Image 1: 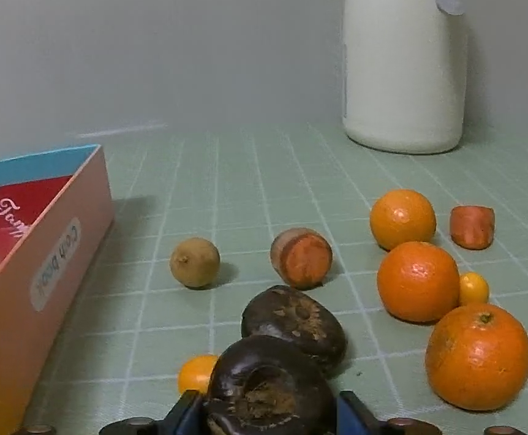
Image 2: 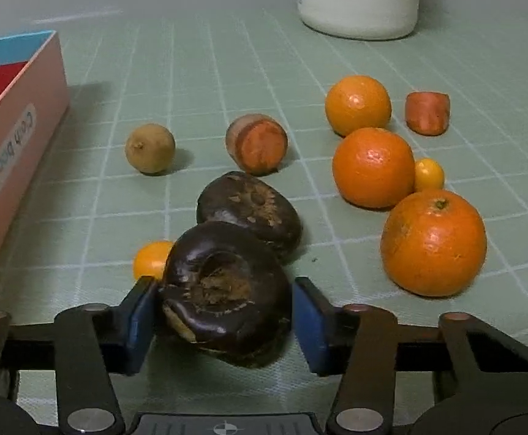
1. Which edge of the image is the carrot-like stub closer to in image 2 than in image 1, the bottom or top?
top
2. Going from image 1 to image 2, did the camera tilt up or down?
down
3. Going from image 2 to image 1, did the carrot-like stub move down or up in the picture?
down
